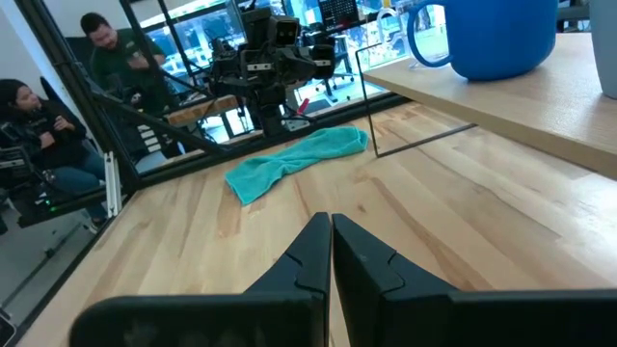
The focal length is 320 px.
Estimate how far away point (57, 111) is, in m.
2.386
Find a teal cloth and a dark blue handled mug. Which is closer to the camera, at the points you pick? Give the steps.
Teal cloth: pixel (333, 143), depth ≈ 60.3 cm
Dark blue handled mug: pixel (502, 30), depth ≈ 24.8 cm
Compare the depths: 24.8 < 60.3
Closer: dark blue handled mug
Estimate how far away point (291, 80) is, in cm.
56.7
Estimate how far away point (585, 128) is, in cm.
16.9
